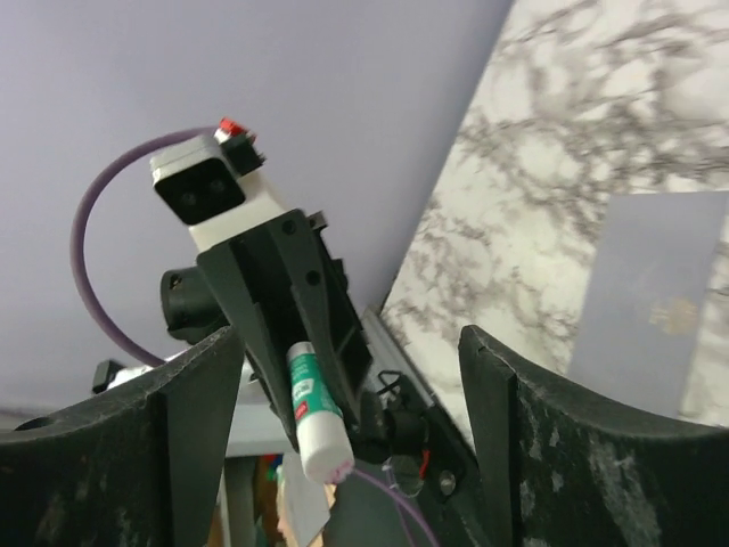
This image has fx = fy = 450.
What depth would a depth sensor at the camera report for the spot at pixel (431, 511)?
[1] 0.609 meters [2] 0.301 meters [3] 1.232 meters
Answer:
1
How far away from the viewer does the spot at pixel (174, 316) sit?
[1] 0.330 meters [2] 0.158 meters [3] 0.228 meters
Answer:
1
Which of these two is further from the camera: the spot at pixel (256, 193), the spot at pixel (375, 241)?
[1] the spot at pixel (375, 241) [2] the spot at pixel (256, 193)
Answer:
1
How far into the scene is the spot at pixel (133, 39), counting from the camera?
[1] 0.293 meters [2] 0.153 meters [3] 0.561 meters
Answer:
3
